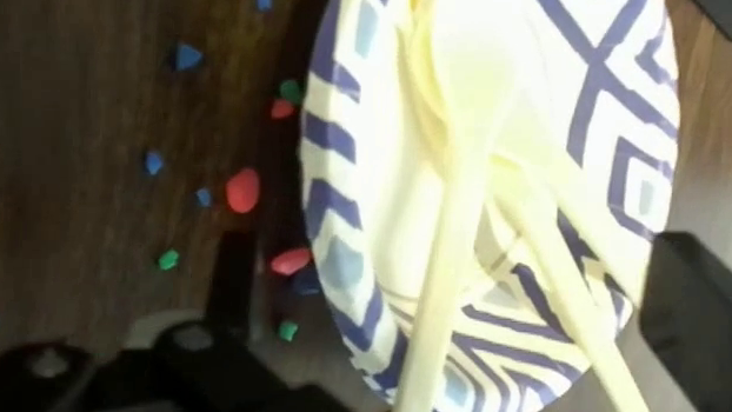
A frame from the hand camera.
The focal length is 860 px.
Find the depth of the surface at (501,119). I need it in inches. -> 9.5
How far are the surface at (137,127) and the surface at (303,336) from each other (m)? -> 0.077
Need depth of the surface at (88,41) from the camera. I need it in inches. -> 7.2
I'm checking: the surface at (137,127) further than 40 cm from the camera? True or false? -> False.
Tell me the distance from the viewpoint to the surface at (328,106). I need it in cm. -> 17.9
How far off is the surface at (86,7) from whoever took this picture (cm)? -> 18.0
